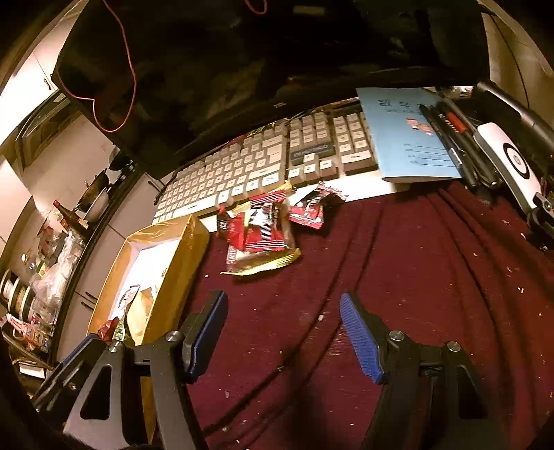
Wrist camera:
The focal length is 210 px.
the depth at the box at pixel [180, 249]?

9 inches

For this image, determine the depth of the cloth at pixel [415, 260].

6 inches

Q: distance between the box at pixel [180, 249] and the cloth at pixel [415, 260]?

9 inches

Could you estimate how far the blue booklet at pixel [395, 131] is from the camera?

7 inches

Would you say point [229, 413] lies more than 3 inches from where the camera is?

yes

